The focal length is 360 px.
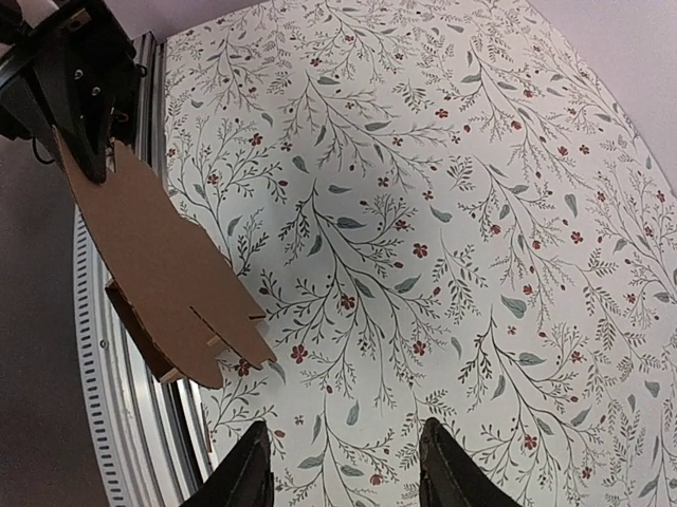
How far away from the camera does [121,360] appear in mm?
370

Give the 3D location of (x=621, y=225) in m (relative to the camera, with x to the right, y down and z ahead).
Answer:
(0.368, -0.034, 0.372)

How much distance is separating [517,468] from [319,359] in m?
0.243

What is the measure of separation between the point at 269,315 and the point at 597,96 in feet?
1.930

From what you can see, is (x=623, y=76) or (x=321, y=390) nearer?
(x=321, y=390)

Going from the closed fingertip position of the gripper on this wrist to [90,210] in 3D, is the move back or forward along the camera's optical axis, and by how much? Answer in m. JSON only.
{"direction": "forward", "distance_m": 0.037}

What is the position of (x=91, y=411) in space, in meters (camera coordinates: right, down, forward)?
(-0.313, 0.202, 0.349)

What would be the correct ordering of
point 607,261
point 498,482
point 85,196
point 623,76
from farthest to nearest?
point 623,76 → point 607,261 → point 498,482 → point 85,196

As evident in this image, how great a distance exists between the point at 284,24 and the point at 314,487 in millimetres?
680

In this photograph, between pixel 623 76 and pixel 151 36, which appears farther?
pixel 151 36

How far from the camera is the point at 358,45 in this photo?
50.3 cm

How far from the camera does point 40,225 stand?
451mm

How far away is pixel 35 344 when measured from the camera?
384mm

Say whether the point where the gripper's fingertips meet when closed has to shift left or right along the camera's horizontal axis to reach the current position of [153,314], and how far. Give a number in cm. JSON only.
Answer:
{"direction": "left", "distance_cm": 7.7}

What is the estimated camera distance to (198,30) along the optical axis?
567mm

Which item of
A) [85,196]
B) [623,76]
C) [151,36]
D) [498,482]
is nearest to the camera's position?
[85,196]

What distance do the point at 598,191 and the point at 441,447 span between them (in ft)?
1.527

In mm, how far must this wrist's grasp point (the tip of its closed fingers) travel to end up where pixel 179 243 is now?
174

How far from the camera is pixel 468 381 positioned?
0.336 meters

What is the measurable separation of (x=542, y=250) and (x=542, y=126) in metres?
0.189

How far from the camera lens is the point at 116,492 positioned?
0.313 meters

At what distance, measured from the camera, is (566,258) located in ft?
1.203

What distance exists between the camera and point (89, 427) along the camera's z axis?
34.2cm

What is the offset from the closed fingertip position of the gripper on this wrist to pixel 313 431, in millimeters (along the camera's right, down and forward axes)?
(-28, 129, 239)

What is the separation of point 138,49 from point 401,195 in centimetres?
60.9

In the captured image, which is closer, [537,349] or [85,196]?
[85,196]

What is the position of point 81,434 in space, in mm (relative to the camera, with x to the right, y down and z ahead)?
(-331, 235, 339)
